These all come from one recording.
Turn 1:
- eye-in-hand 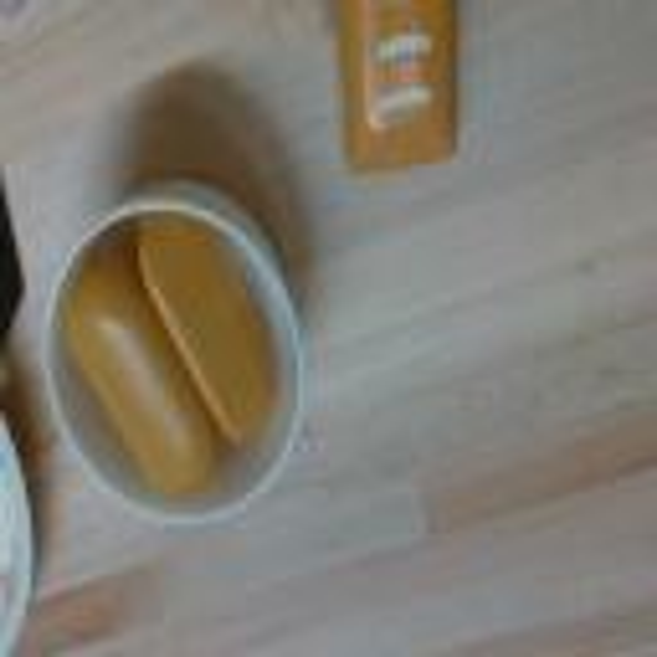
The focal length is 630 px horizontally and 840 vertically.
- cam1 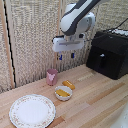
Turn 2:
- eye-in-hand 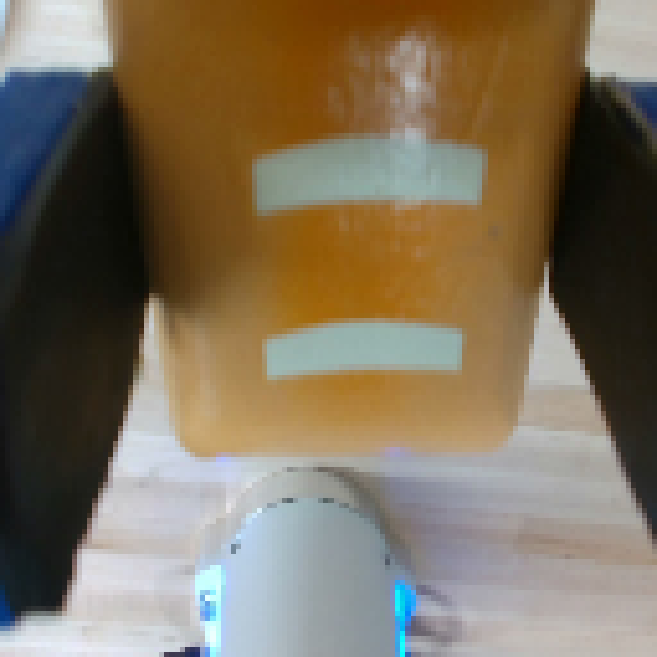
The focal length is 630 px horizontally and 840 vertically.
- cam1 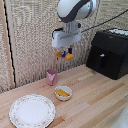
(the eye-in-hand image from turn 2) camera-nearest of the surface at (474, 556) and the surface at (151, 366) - The surface at (151, 366)
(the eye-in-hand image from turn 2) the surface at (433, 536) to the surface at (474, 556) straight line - 0.04 m
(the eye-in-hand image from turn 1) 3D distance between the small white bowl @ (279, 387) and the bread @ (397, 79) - 0.12 m
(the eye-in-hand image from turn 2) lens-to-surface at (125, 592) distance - 0.55 m
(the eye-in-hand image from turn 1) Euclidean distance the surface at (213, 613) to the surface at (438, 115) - 0.27 m
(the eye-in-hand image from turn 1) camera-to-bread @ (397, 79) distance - 0.25 m
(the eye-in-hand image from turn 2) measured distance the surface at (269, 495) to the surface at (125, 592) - 0.18 m
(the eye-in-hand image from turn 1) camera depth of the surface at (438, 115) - 0.25 m
